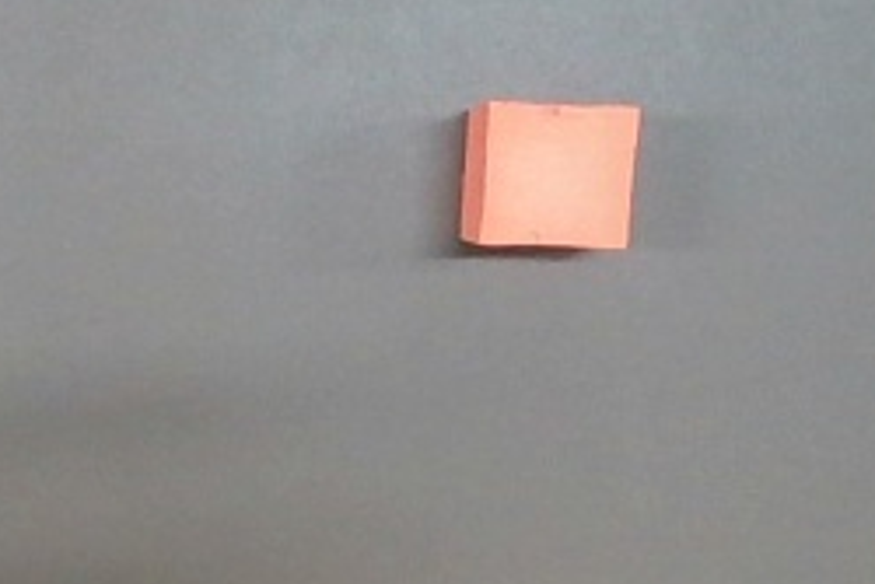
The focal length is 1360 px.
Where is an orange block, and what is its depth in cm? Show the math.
Position in the image: (547, 169)
Edges: (467, 173), (632, 178)
Size in the image = √((632 − 467)² + (178 − 173)²) = 165 px
True size ≈ 6.9 cm
Depth = focal length × true size / size in the image = 1360 × 6.9 / 165 = 56.9 cm
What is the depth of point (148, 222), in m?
0.619
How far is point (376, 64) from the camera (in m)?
0.606
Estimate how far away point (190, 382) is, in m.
0.632
